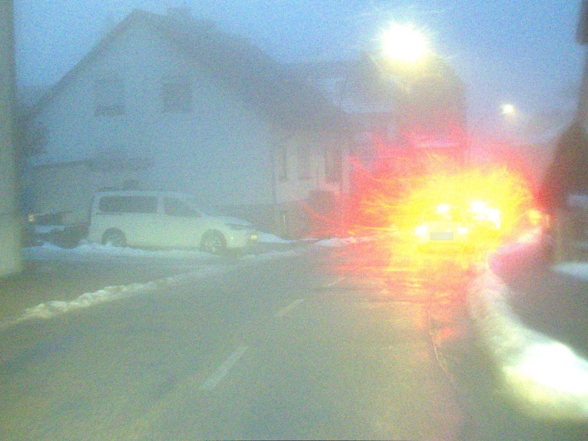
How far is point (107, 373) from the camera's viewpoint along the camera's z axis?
37.4 ft

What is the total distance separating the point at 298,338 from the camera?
14.0 metres

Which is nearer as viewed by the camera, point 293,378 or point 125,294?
point 293,378

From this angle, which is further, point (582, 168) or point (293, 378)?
point (582, 168)

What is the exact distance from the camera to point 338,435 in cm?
842

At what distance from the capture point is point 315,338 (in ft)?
46.3

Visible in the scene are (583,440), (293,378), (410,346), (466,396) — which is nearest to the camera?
(583,440)

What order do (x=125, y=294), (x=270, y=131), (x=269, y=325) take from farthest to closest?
1. (x=270, y=131)
2. (x=125, y=294)
3. (x=269, y=325)

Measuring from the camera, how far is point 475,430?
865cm

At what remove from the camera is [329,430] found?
8.55 meters

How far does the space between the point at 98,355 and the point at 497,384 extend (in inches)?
162

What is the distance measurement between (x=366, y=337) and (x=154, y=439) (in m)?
6.06

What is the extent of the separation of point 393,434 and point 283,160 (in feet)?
125

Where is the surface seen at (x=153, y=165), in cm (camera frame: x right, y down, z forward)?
(-493, -192, 4426)

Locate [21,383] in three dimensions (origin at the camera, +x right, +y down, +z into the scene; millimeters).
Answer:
(-2292, 1363, 10609)

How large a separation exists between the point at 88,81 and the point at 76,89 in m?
0.57

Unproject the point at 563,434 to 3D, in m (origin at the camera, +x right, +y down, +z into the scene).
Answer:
(1.85, 1.46, 8.65)

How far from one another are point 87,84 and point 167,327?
34.0 metres

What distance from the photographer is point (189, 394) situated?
10078 millimetres

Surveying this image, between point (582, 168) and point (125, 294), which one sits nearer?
point (125, 294)

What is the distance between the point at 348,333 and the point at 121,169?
26.7 m

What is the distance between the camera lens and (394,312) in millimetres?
17427

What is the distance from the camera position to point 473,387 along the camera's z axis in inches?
420
